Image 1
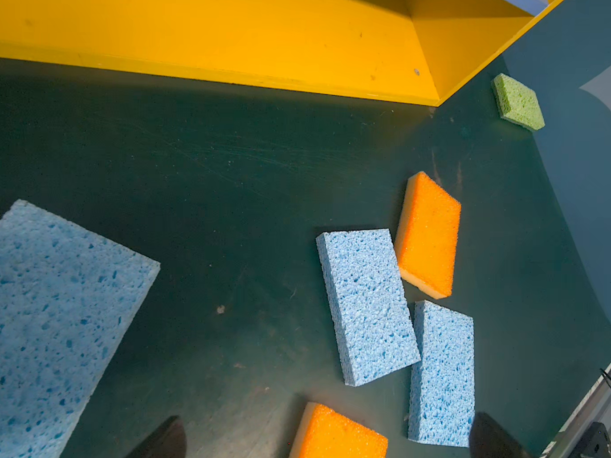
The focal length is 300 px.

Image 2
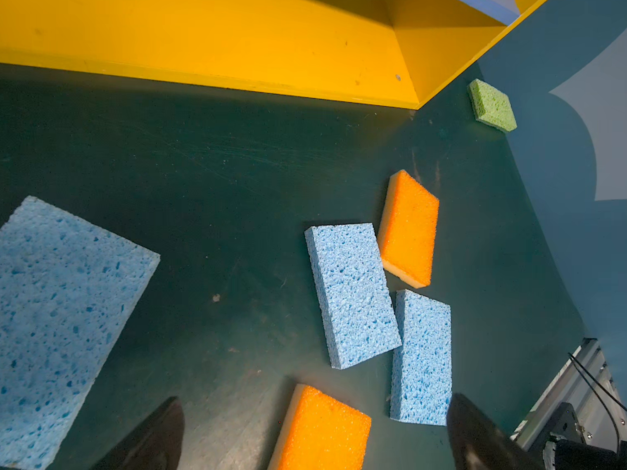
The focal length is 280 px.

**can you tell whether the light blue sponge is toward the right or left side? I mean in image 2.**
Left

